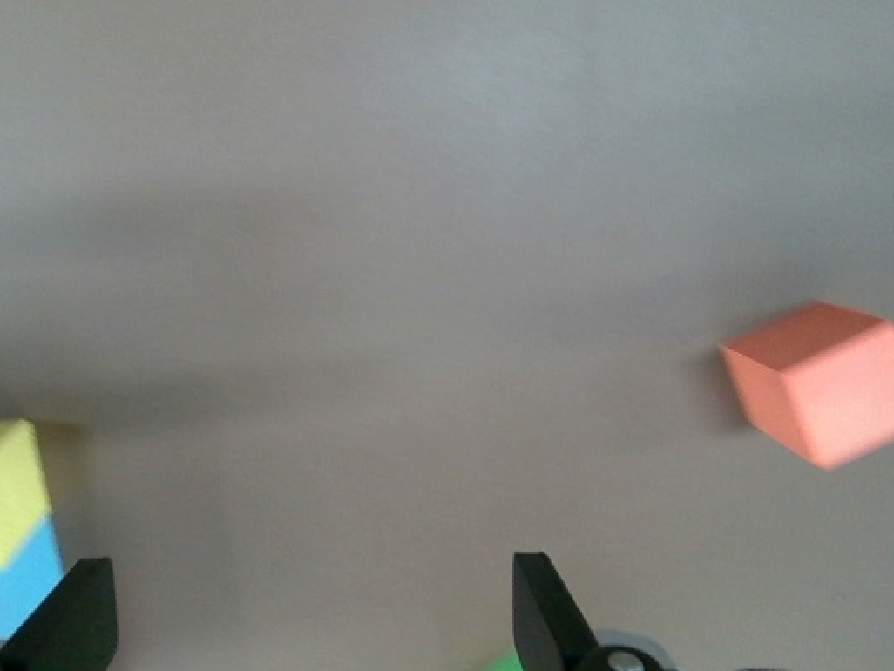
if the hand moves 10 inches straight ahead, does it still fall short of the orange block at pixel [823, 380]
Options: No | Yes
No
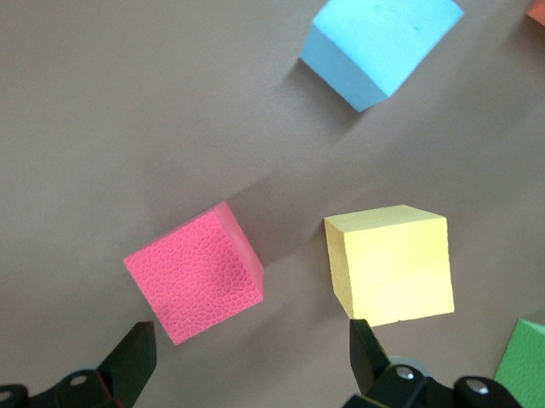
if the hand moves 4.7 inches straight ahead, does it still fall short of the green cube at pixel [524, 361]
Options: Yes | No
No
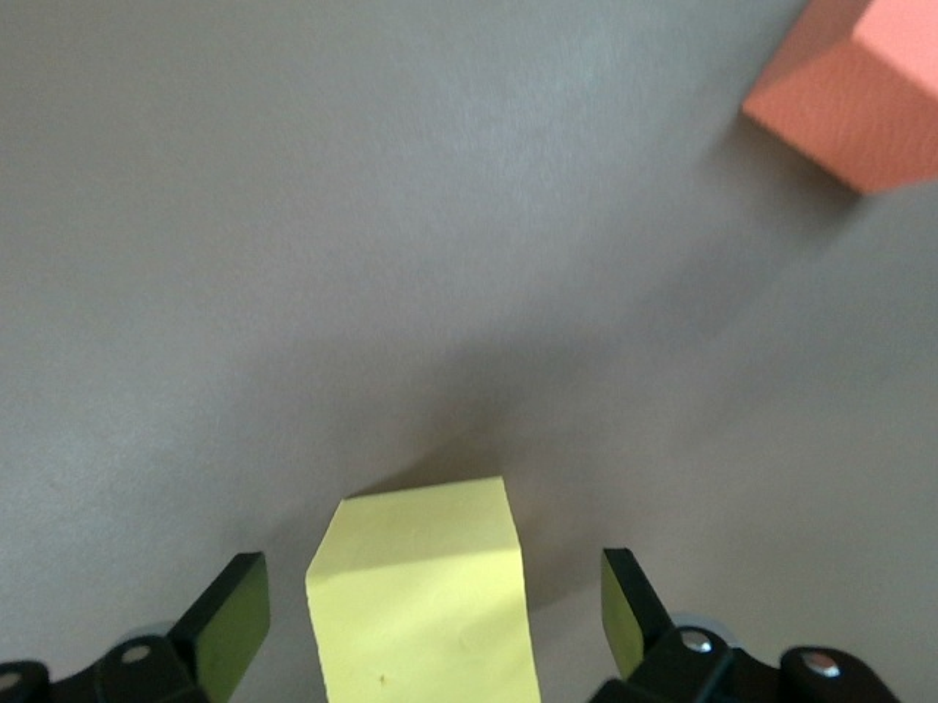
if the hand moves 2 inches straight ahead, does it still fall short of the orange block at pixel [859, 95]
Options: No | Yes
No
